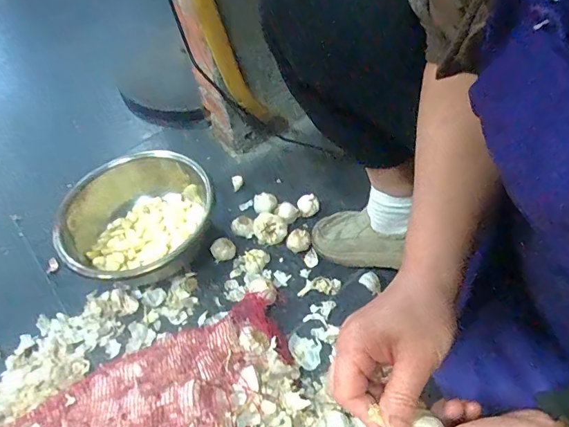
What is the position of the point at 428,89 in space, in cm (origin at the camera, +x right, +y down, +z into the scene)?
(11.7, -10.1, 33.0)

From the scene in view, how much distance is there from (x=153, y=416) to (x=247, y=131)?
0.554 metres

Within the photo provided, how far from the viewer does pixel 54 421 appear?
0.601 meters

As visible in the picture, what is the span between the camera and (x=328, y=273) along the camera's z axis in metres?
0.728

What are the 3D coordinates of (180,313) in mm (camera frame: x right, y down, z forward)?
(-173, 166, 713)

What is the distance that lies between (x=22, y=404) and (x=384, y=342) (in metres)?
0.595

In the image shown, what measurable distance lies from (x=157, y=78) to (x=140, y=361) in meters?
0.703

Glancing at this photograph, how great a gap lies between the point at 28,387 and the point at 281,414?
38.6cm

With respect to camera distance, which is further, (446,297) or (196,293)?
(196,293)

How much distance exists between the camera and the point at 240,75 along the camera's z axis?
0.795 meters

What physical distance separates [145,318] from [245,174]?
0.352 m

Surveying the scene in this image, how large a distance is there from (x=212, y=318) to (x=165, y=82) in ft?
2.099

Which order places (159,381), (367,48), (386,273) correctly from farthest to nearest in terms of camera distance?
(386,273) → (159,381) → (367,48)

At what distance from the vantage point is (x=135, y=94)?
106.3 cm

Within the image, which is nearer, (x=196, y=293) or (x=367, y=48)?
(x=367, y=48)

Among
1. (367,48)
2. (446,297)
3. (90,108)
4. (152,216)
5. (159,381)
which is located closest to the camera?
(446,297)

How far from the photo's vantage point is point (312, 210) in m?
0.794

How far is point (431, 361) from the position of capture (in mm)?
282

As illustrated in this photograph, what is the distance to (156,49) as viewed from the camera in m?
0.941

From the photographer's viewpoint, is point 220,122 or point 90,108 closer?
point 220,122

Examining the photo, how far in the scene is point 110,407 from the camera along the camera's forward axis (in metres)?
0.563

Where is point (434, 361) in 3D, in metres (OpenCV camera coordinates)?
(0.103, 0.101, 0.282)

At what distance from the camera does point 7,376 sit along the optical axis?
66.1 centimetres
